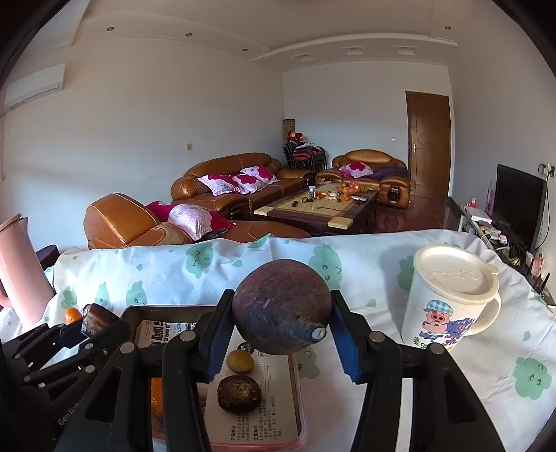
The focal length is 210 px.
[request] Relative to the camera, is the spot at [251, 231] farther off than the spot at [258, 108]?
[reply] no
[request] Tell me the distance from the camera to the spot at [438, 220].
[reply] The depth is 247 centimeters.
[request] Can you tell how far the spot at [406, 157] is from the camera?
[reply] 333 centimeters or so.
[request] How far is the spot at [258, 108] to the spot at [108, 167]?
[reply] That's roughly 286 centimeters.
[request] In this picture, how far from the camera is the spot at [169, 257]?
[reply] That's 29 centimeters.
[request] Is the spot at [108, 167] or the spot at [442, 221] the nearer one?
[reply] I'd say the spot at [108, 167].
